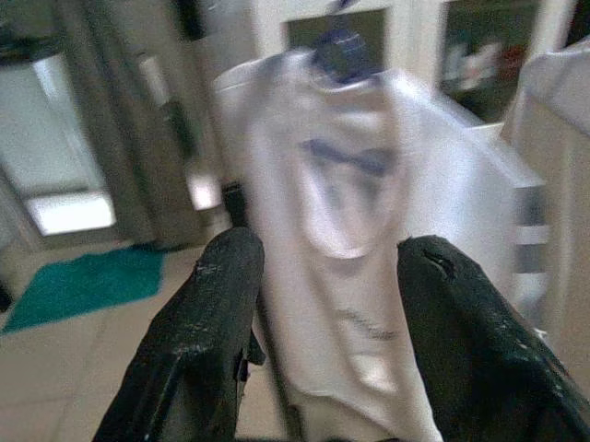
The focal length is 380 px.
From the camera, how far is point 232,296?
7.2 centimetres

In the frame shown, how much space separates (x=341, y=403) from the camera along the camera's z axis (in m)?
0.515

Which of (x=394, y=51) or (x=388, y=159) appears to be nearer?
(x=388, y=159)

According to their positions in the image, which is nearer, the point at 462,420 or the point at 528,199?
the point at 462,420

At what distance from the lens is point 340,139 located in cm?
31.9

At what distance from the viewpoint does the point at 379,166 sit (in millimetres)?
300

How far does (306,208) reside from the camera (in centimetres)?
35.9

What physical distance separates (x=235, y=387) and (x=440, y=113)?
245mm

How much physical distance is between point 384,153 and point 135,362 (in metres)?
0.260

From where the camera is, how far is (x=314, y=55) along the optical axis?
0.297 m

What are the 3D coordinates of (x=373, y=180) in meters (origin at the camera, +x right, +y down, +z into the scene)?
(0.061, -0.033, 0.308)

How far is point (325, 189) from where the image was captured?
353 millimetres

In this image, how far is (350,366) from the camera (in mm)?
437

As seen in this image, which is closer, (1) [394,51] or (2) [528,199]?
(2) [528,199]

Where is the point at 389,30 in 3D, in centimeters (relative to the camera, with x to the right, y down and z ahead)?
(20.3, -42.6, 84.3)

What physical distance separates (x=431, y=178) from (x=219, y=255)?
0.760ft
